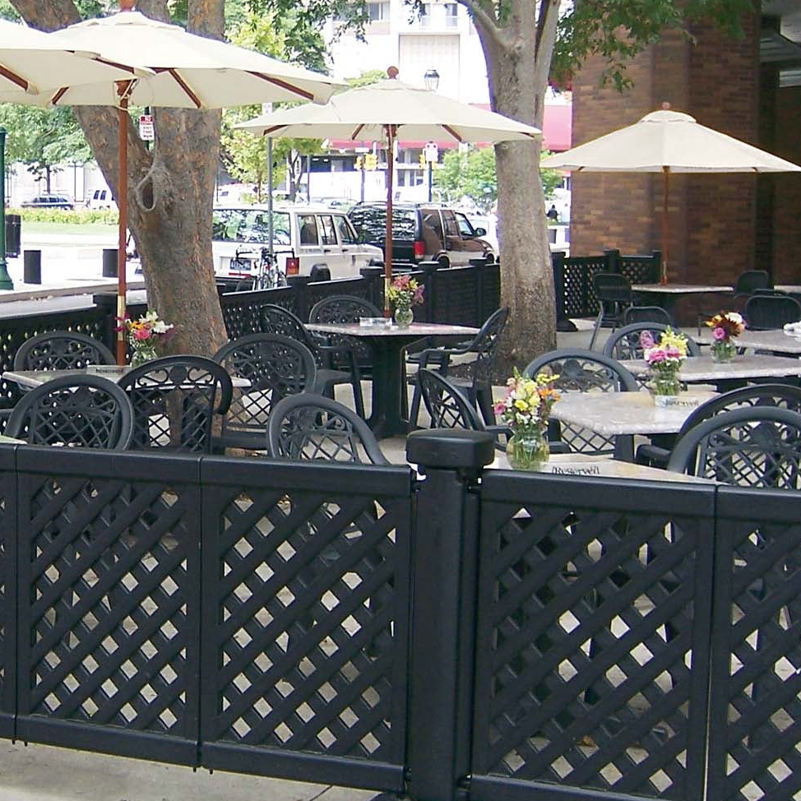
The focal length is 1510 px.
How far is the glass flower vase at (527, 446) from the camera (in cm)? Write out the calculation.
Edges: (505, 451), (550, 451)
True span ≈ 16.4 cm
Span in pixels = 550 − 505 = 45 px
Distance = focal length × true span ÷ span in pixels = 1510 × 16.4 ÷ 45 = 550.3 cm
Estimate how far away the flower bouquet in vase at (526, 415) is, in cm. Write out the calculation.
Edges: (540, 373), (522, 469)
True span ≈ 36.3 cm
Span in pixels = √((540 − 522)² + (469 − 373)²) = 98 px
Distance = focal length × true span ÷ span in pixels = 1510 × 36.3 ÷ 98 = 559.3 cm
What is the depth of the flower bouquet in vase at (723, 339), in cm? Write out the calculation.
Edges: (726, 312), (726, 360)
True span ≈ 31.6 cm
Span in pixels = 360 − 312 = 48 px
Distance = focal length × true span ÷ span in pixels = 1510 × 31.6 ÷ 48 = 994.1 cm
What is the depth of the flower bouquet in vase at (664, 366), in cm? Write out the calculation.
Edges: (665, 329), (673, 401)
True span ≈ 36.8 cm
Span in pixels = √((673 − 665)² + (401 − 329)²) = 72 px
Distance = focal length × true span ÷ span in pixels = 1510 × 36.8 ÷ 72 = 771.8 cm
